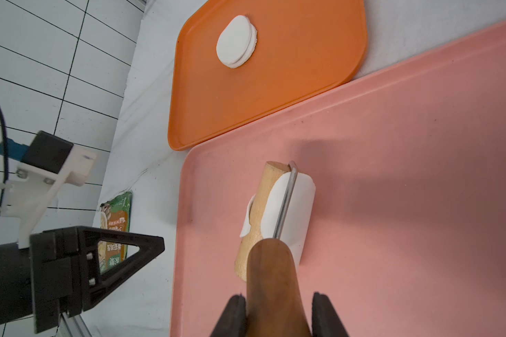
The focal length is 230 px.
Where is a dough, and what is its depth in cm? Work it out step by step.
Location: (237, 41)
Edge pixels: (222, 62), (251, 24)
Span in pixels = sqrt((251 - 222)^2 + (62 - 24)^2) = 48 px
True span ≈ 5.9 cm
Depth = focal length * true span / span in pixels = 230 * 5.9 / 48 = 28.3 cm
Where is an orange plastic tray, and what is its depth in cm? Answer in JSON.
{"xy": [303, 8], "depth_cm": 25.5}
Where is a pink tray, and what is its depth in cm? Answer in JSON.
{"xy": [459, 154], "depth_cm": 15.2}
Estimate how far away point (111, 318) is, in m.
0.392
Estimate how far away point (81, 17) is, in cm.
52.3
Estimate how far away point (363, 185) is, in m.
0.184
